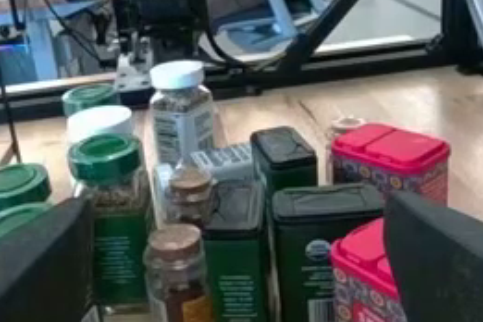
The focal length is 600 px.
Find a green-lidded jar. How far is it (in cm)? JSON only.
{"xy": [106, 156], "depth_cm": 35.4}
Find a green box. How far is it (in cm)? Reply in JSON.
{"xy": [317, 213], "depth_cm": 31.0}
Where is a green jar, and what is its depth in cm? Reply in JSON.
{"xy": [17, 185], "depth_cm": 32.4}
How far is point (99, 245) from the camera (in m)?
0.37
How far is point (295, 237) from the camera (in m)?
0.31
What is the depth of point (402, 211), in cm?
10.1
